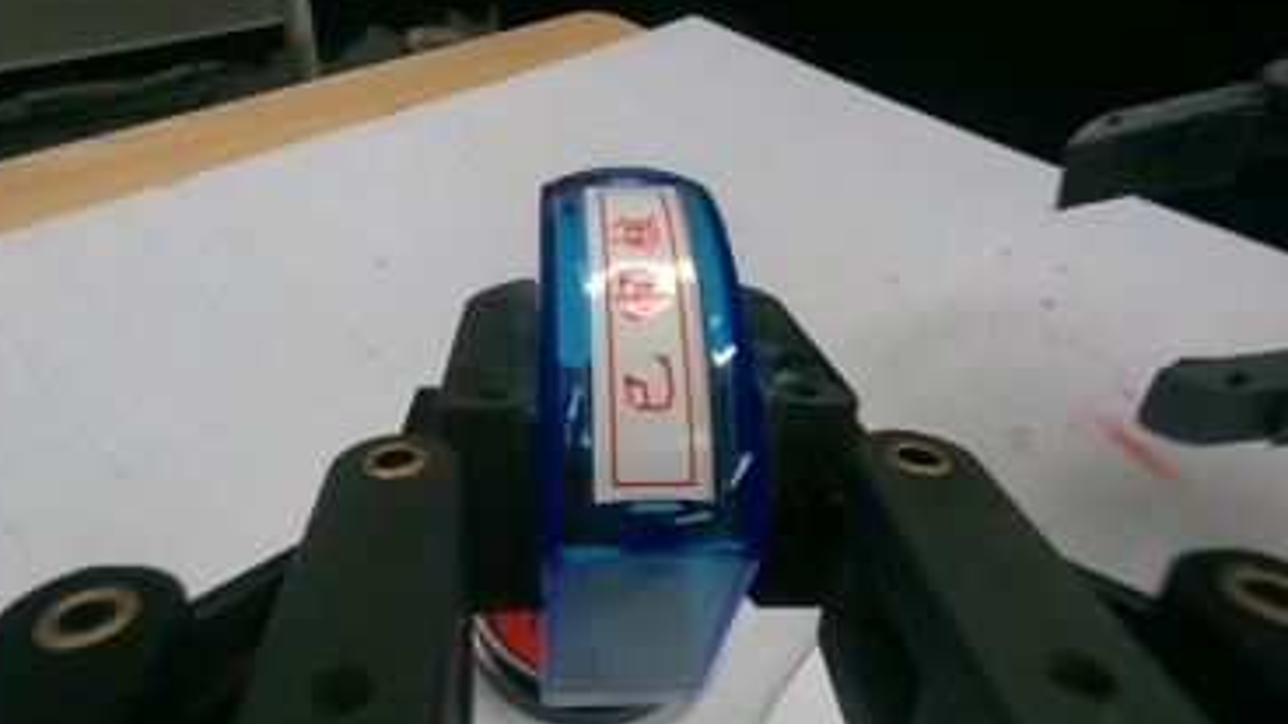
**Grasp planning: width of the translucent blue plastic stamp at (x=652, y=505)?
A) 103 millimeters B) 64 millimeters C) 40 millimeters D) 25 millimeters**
D) 25 millimeters

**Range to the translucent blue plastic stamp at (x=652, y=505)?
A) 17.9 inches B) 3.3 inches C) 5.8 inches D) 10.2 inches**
B) 3.3 inches

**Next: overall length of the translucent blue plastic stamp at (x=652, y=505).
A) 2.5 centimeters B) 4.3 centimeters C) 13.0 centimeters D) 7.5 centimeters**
D) 7.5 centimeters

